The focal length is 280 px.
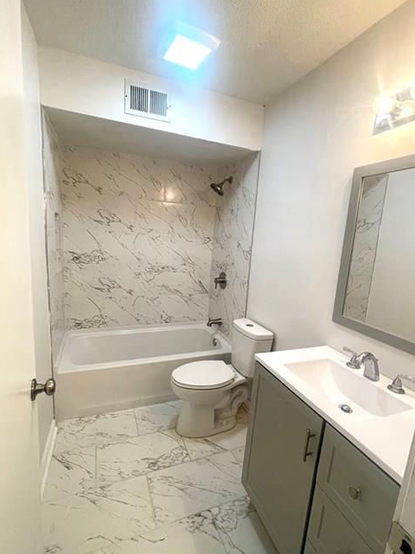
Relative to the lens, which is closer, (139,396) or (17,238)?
(17,238)

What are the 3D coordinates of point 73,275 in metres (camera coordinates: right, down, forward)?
(-1.25, -0.01, 2.59)

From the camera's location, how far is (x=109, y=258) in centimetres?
269

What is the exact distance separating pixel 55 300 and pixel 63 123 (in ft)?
4.09

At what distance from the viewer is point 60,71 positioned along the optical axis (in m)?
1.65

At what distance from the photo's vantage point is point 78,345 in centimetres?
251

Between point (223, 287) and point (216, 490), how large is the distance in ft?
5.51

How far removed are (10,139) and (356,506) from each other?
1.38 metres

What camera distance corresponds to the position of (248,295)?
92.0 inches

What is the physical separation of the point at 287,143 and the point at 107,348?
92.2 inches

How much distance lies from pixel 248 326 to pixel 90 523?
145cm

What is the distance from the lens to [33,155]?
1.45 m

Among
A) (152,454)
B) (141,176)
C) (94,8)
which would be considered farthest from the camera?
(141,176)

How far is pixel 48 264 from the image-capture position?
181 centimetres

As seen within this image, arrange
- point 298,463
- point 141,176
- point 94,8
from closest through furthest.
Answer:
point 298,463, point 94,8, point 141,176

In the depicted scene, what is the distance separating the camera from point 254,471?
4.40ft

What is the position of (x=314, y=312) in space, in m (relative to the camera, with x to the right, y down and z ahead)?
(0.64, 0.21, 1.63)

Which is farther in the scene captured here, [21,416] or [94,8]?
[94,8]

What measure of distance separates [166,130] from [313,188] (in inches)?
41.9

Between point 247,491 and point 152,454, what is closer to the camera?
point 247,491

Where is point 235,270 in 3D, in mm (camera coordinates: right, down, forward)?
(265, -60, 2557)

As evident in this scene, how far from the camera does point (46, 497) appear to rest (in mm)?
1451

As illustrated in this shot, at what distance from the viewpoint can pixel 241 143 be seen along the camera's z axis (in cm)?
212
